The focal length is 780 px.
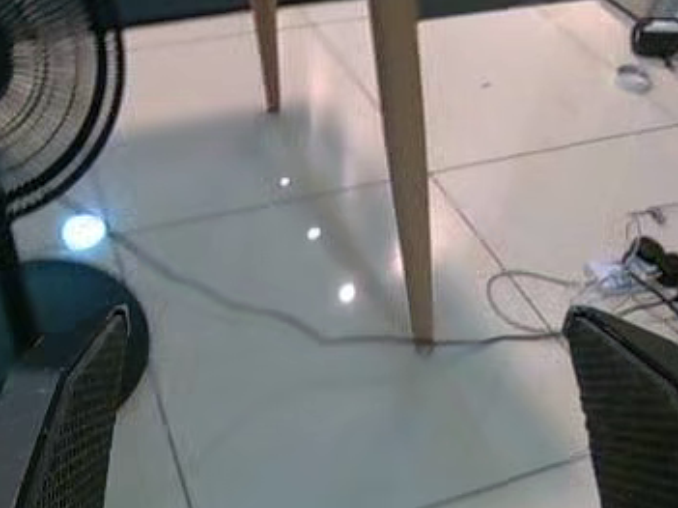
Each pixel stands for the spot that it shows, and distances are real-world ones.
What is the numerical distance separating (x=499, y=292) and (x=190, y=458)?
50.2 cm

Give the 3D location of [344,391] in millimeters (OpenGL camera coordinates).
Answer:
(6, -173, -1005)

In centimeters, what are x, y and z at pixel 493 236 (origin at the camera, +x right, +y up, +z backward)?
(23.5, 2.8, -123.4)

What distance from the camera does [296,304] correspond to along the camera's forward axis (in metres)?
1.092

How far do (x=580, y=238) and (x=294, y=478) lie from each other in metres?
0.609

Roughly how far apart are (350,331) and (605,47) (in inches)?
37.53

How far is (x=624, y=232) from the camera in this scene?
127.5 centimetres

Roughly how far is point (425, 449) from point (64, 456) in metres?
0.915

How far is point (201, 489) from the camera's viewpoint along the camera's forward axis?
2.933ft

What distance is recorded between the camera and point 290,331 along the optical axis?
3.477 ft

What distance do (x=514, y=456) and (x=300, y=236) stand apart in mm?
433

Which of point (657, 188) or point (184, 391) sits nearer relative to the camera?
point (184, 391)

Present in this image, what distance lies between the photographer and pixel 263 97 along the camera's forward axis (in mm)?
1416

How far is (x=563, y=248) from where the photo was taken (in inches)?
48.57

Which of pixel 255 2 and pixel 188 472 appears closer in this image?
pixel 188 472

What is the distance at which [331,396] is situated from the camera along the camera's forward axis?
39.23 inches

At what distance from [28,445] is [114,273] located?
3.463ft

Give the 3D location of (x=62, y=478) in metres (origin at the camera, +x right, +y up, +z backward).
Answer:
(-0.028, -0.023, -0.079)

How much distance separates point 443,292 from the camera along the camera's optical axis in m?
1.141

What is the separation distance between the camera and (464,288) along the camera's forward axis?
3.778 feet
